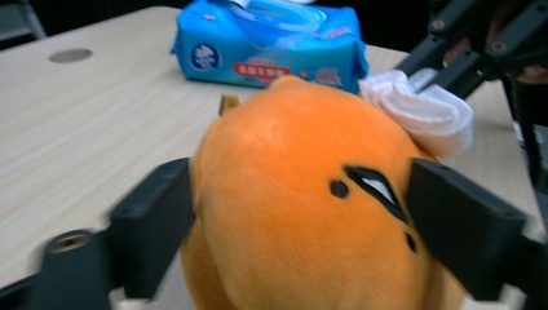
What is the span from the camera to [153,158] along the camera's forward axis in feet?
0.734

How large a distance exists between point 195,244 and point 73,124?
0.782 feet

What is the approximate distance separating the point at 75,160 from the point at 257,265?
213 mm

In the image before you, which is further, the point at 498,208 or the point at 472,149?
the point at 472,149

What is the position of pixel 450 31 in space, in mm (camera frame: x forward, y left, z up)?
(142, -90, 63)

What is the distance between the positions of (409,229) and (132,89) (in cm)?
31.0

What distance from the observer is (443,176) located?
76mm

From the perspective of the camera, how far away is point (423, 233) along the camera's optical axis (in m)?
0.081

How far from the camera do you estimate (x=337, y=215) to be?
0.255ft

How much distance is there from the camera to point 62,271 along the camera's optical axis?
0.162 ft

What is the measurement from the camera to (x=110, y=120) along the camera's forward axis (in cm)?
26.1

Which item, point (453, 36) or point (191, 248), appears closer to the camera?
point (191, 248)

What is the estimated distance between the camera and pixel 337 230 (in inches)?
2.99

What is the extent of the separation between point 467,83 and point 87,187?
24.1 centimetres

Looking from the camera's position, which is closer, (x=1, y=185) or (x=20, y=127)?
(x=1, y=185)

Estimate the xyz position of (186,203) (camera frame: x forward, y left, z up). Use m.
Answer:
(0.081, 0.025, -0.014)

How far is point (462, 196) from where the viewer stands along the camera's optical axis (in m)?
0.069

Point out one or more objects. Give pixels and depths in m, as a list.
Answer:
- round orange plush toy (304, 213): 0.076 m
